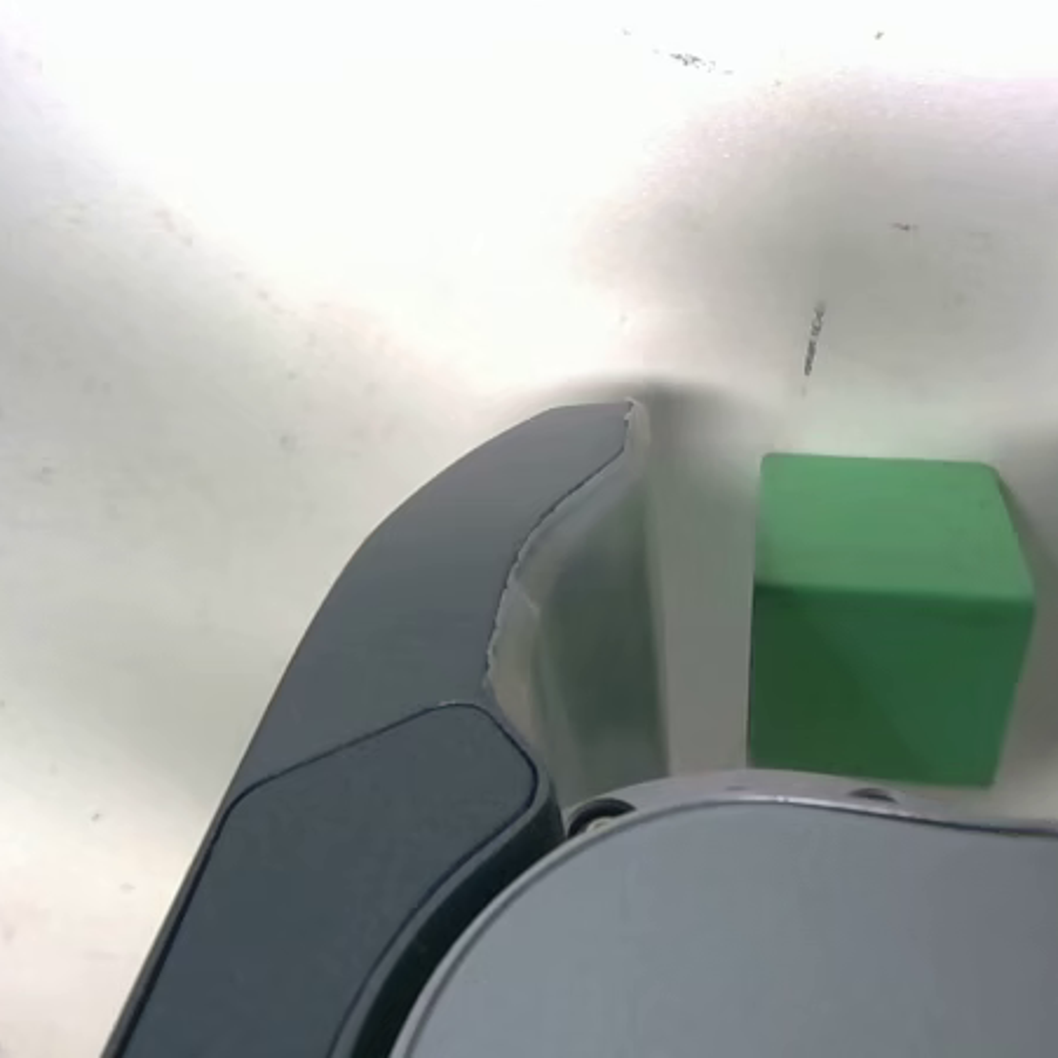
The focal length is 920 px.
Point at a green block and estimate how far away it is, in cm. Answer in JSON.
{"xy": [890, 582], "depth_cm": 12.8}
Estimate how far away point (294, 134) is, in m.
0.15
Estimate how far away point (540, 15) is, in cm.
13.4
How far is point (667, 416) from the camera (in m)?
0.17
